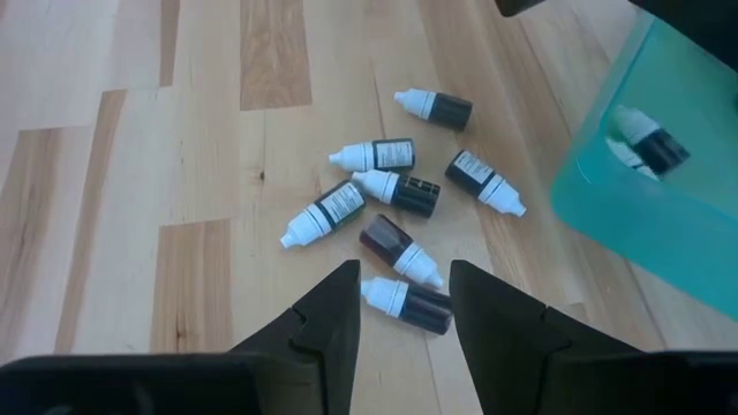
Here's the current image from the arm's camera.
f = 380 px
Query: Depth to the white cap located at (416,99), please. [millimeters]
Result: 229 millimeters
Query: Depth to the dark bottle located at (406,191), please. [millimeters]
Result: 202 millimeters
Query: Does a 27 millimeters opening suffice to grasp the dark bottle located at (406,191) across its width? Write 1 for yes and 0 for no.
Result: 1
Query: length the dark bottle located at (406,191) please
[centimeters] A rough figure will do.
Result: 5 centimeters
